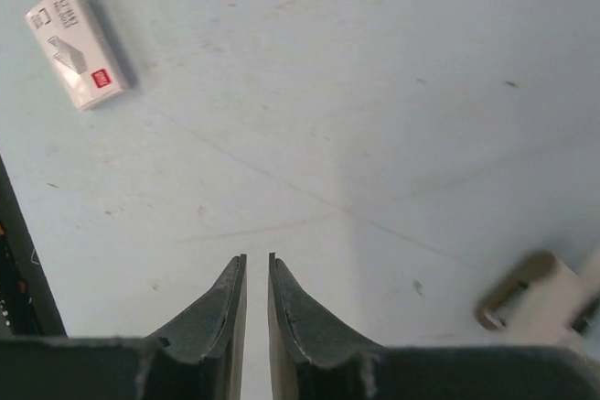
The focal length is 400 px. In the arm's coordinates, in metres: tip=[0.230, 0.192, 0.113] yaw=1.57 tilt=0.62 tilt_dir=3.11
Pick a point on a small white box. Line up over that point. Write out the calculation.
Small white box: pixel (61, 20)
Spot straight below the gripper: (253, 199)
Gap right in the image ≈ -0.102 m
Gap up in the image ≈ 0.101 m
Image right, in the arm's axes = (cos(yaw), sin(yaw)) = (cos(1.57), sin(1.57)) = (0.001, 1.000)
Image up, in the arm's axes = (-sin(yaw), cos(yaw)) = (-1.000, 0.001)
Move = gap right × image right + gap up × image up = -0.102 × (0.001, 1.000) + 0.101 × (-1.000, 0.001) = (-0.101, -0.102) m
Target = tip + move = (0.230, 0.192) + (-0.101, -0.102) = (0.129, 0.090) m
Length of the move = √((-0.101)² + (-0.102)²) = 0.144 m
Lined up to begin with (within 0.02 m)? 0.144 ≥ 0.02, so no
